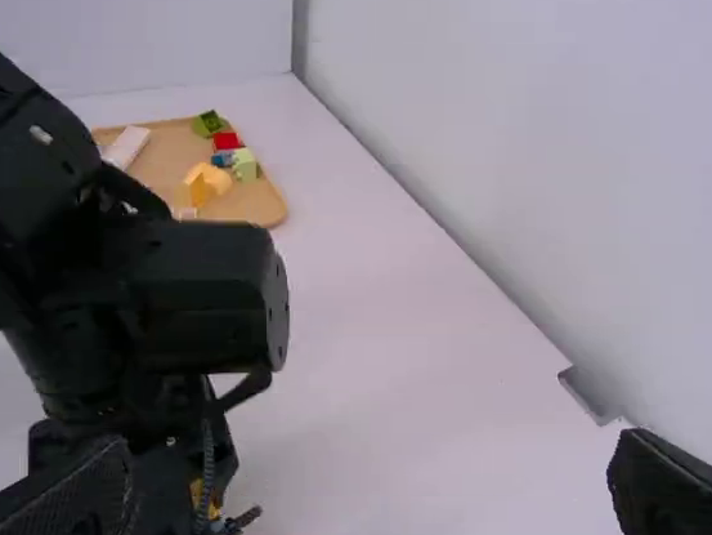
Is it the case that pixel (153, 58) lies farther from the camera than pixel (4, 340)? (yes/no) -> yes
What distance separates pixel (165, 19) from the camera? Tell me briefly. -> I'd say 780 mm.
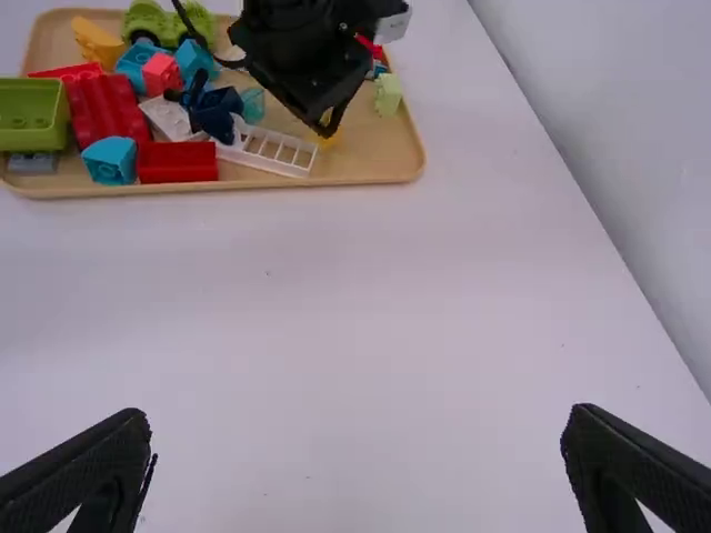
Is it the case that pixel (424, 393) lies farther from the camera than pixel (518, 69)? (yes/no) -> no
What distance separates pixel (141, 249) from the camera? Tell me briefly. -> I'd say 348 mm.
